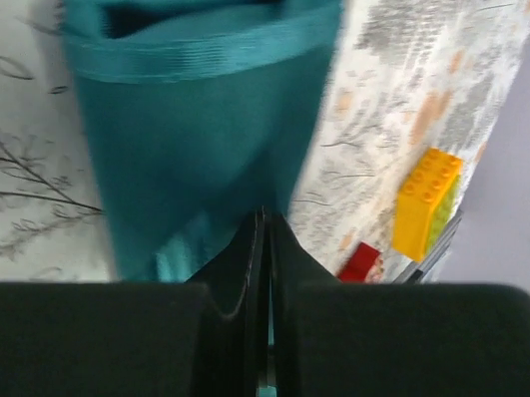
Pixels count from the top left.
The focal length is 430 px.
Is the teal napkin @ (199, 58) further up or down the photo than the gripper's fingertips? up
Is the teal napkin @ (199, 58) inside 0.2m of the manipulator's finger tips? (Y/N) Y
